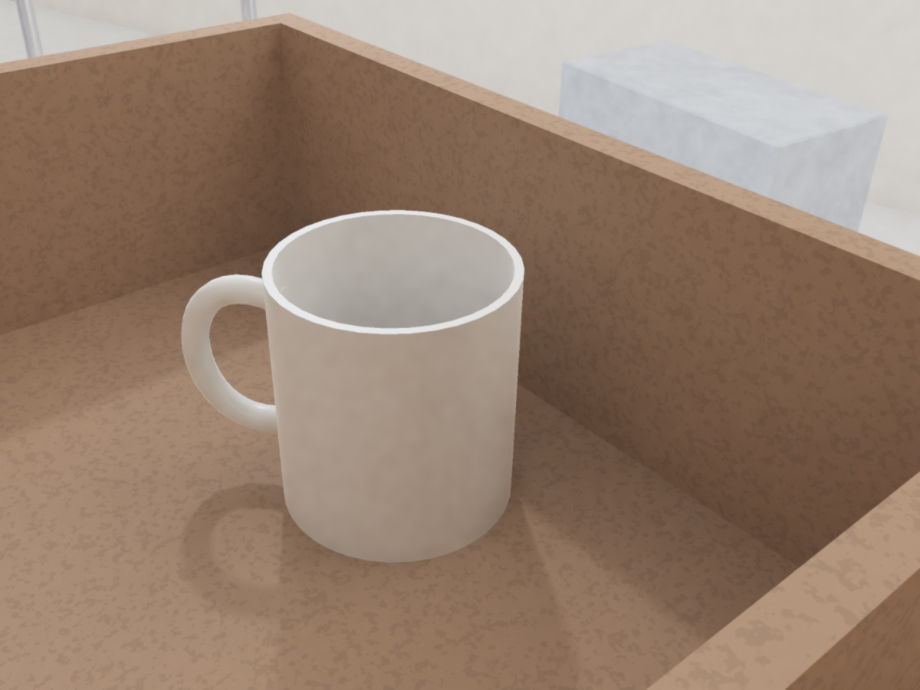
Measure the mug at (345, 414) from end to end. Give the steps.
Physical span ≈ 12.0 cm
Endpoints: (337, 551), (358, 213)
Apparent span = sqrt((358 - 337)^2 + (551 - 213)^2) = 339 px
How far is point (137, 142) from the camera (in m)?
0.46
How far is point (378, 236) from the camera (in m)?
0.36
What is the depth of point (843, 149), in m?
1.77
